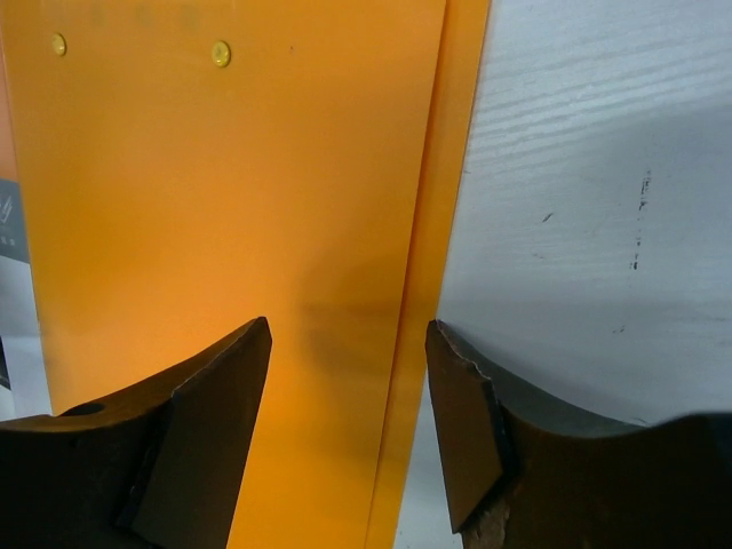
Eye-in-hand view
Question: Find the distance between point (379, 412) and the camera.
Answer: ~16.5 centimeters.

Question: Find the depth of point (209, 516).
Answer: ~9.3 centimeters.

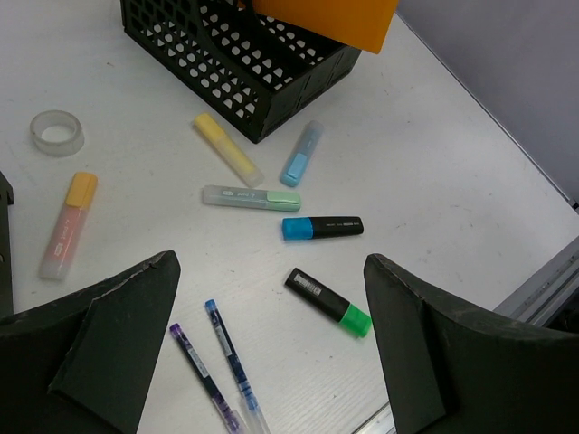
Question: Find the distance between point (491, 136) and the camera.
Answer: ~63.6 centimeters.

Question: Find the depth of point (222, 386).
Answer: ~33.6 centimeters.

